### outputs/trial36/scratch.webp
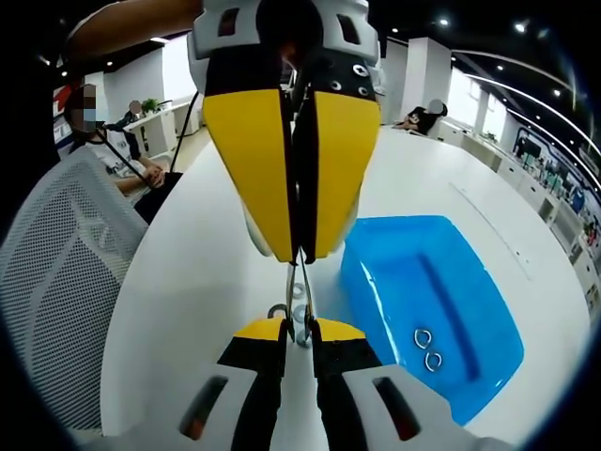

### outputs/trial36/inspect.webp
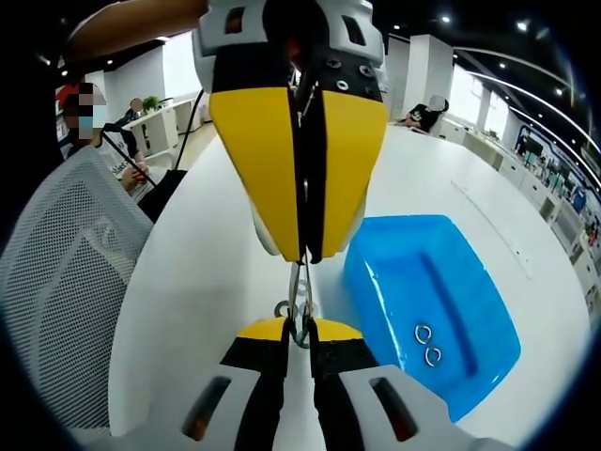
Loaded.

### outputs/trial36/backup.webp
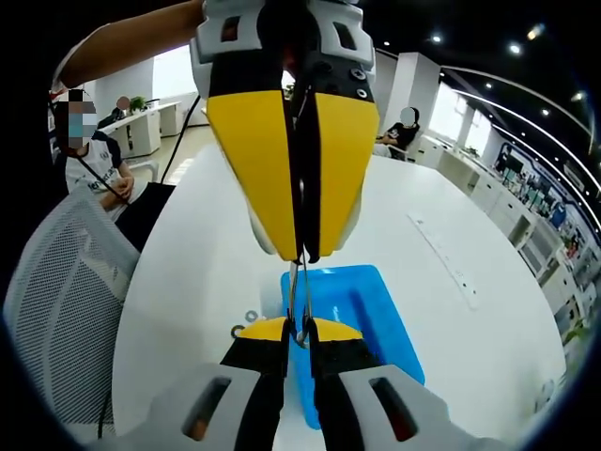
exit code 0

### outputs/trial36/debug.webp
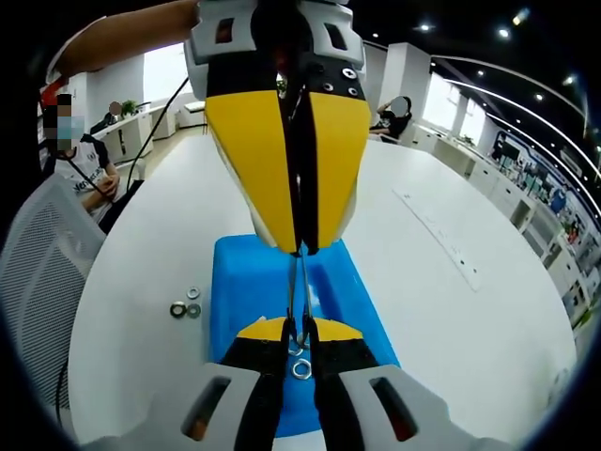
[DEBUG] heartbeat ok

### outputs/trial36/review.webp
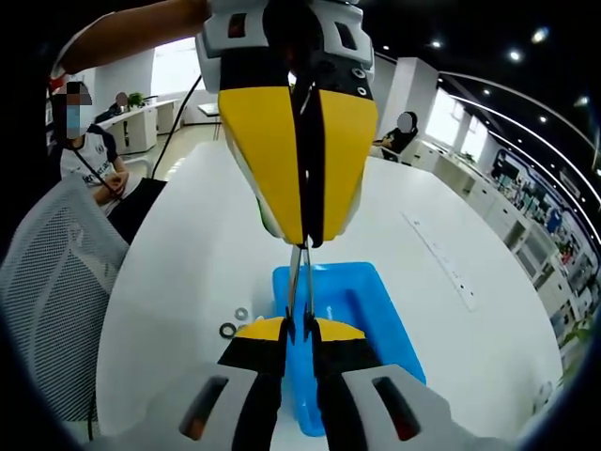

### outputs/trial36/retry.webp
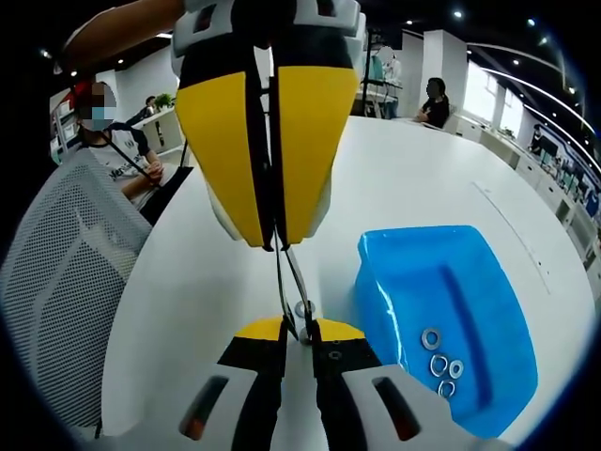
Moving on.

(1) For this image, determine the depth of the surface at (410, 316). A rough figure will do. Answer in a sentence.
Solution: The z-distance from the camera to the surface at (410, 316) is 13 cm.
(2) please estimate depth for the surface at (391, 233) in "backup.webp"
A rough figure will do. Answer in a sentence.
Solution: The depth of the surface at (391, 233) in "backup.webp" is 39 cm.
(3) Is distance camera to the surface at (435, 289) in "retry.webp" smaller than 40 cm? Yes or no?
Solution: Yes
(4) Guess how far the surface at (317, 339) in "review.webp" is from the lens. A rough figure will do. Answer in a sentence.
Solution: The distance from the camera to the surface at (317, 339) in "review.webp" comes out to 8 cm.
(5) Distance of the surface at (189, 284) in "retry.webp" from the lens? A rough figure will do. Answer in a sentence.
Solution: The surface at (189, 284) in "retry.webp" has a depth from the camera of 16 cm.
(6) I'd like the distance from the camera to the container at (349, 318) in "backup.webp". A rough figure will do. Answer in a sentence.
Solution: The container at (349, 318) in "backup.webp" sits 23 cm from the camera.
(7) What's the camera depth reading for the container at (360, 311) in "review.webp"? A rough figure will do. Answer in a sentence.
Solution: The range from the camera to the container at (360, 311) in "review.webp" is 23 cm.
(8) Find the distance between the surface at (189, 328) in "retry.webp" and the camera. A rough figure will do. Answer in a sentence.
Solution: The estimated depth of the surface at (189, 328) in "retry.webp" from the camera is 13 cm.
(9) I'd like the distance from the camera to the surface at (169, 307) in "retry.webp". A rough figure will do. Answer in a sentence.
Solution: In camera coordinates, the surface at (169, 307) in "retry.webp" has a depth of 14 cm.
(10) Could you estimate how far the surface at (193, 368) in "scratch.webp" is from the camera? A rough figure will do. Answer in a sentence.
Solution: The depth of the surface at (193, 368) in "scratch.webp" is 10 cm.
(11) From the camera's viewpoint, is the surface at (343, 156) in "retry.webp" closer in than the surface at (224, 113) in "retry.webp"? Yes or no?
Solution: No
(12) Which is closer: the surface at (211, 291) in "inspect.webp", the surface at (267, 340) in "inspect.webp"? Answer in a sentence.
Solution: Comparing how far the surface at (211, 291) in "inspect.webp" and the surface at (267, 340) in "inspect.webp" are from the camera, the nearer is the surface at (267, 340) in "inspect.webp".
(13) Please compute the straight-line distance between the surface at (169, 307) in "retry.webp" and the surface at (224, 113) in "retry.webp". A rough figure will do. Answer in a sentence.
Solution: As the crow flies, the surface at (169, 307) in "retry.webp" to the surface at (224, 113) in "retry.webp" is 17 cm.
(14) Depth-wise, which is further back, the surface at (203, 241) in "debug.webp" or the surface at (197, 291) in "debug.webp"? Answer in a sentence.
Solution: Between the surface at (203, 241) in "debug.webp" and the surface at (197, 291) in "debug.webp", the object deeper in the scene is the surface at (203, 241) in "debug.webp".
